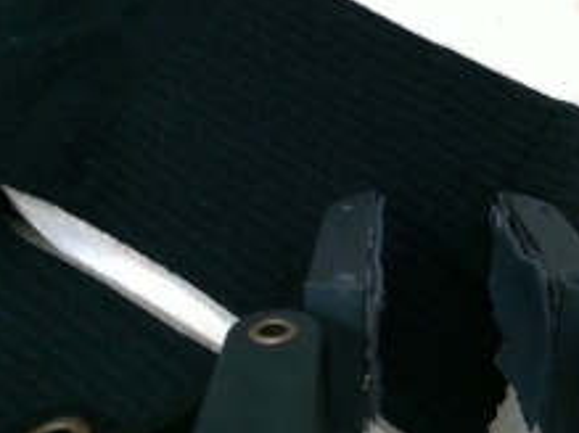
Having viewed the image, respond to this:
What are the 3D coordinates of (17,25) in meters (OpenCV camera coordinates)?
(-0.062, -0.044, 0.143)

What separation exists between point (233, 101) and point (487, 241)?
5.8cm

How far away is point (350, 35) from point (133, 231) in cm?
5.9

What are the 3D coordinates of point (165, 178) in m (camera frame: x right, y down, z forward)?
(-0.023, -0.007, 0.114)

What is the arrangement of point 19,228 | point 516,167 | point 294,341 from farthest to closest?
point 19,228, point 516,167, point 294,341

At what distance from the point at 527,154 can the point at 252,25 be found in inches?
2.59

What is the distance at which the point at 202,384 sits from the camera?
0.101 m

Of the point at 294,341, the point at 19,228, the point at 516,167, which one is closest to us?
the point at 294,341

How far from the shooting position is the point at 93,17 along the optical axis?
0.461 feet

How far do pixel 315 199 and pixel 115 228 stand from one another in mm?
38

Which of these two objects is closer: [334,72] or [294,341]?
[294,341]

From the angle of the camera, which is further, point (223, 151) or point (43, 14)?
point (43, 14)

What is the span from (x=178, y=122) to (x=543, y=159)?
7.1cm

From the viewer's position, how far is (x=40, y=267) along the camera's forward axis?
0.114 meters

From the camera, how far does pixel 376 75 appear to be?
0.377ft

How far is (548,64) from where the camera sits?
4.92 inches

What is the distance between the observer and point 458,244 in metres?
0.098

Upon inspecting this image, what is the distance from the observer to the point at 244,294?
10.4 centimetres

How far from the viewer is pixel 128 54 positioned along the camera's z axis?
13.3cm

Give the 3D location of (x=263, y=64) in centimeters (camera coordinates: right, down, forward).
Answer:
(-0.5, -3.2, 12.3)

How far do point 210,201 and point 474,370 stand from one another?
0.056 meters

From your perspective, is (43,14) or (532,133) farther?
(43,14)

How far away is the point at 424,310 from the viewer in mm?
96
